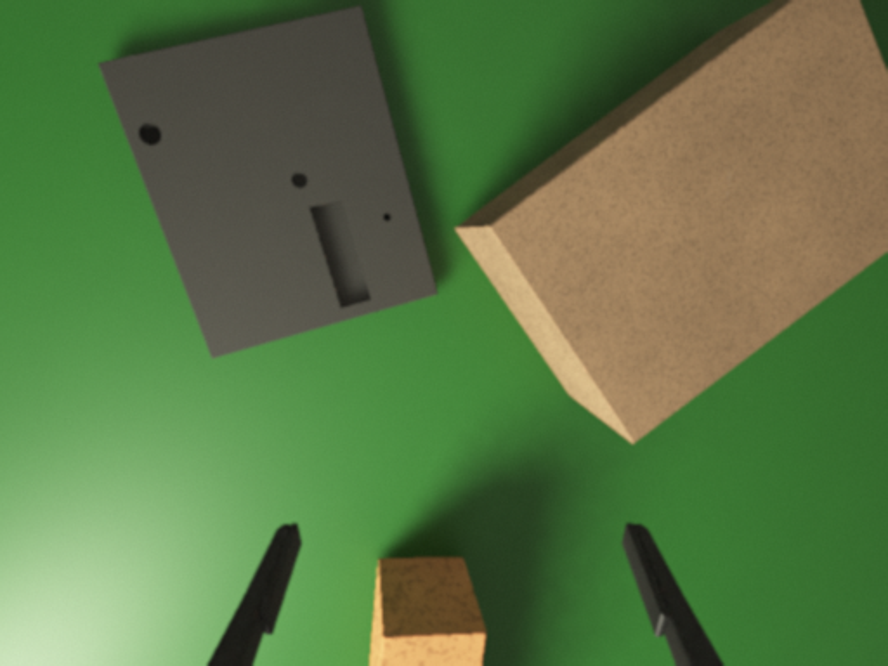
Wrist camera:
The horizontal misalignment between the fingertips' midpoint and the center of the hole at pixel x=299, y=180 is 4.3 inches.
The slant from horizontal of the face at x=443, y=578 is 90°.
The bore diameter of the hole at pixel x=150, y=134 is 0.4 inches.
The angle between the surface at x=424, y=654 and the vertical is 90°.
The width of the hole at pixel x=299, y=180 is 0.3 inches.
